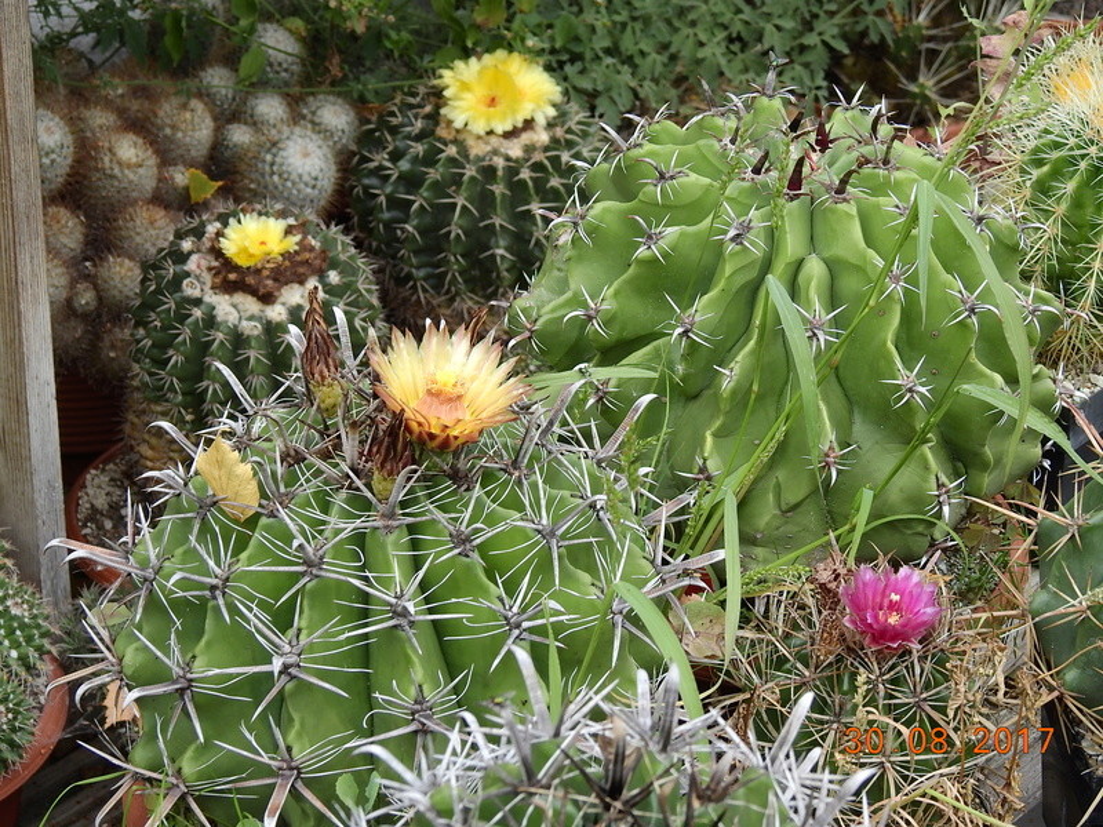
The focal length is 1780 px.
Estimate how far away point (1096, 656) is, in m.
0.57
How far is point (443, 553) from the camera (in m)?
0.53
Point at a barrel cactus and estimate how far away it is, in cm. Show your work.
Position in the image: (843, 308)
Opposite edges: (574, 200), (1037, 448)
Apparent size = sqrt((1037 - 574)^2 + (448 - 200)^2) = 525 px
Actual size: about 18.7 cm
Depth = focal length * actual size / apparent size = 1780 * 18.7 / 525 = 63.4 cm
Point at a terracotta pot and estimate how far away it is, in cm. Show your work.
Position in the image: (75, 523)
Opposite edges: (88, 578), (97, 456)
Apparent size = sqrt((97 - 88)^2 + (578 - 456)^2) = 122 px
Actual size: about 5.6 cm
Depth = focal length * actual size / apparent size = 1780 * 5.6 / 122 = 81.7 cm
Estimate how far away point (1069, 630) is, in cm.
58.0
